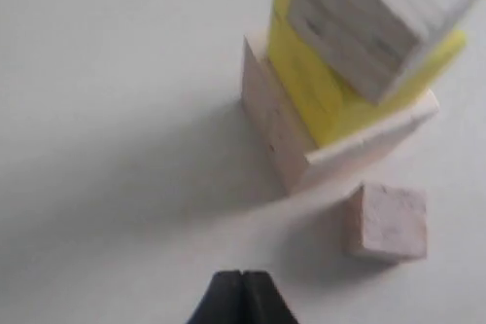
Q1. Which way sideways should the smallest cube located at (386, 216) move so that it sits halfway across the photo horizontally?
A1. Left.

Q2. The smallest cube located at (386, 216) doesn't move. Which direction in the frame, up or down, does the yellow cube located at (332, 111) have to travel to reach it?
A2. Down.

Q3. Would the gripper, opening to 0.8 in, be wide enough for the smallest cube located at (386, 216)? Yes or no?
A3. No.

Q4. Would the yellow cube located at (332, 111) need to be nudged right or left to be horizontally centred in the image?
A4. Left.

